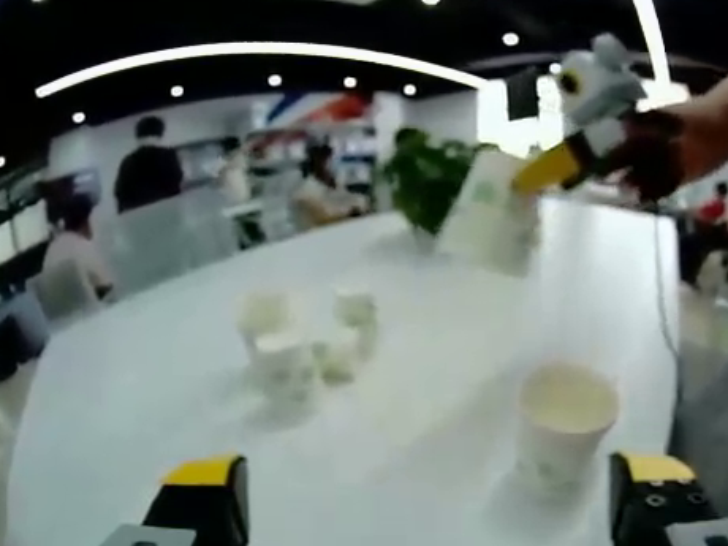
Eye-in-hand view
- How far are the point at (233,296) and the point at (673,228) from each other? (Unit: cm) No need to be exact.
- approximately 168cm
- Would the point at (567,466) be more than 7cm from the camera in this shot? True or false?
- true
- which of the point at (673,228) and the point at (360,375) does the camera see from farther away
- the point at (673,228)
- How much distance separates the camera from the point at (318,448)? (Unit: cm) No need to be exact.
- approximately 28cm
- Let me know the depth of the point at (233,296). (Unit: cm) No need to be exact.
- approximately 72cm
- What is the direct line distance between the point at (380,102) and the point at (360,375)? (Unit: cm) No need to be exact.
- approximately 621cm
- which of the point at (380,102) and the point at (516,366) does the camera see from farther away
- the point at (380,102)
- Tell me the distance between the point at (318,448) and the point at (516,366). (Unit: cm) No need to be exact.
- approximately 24cm
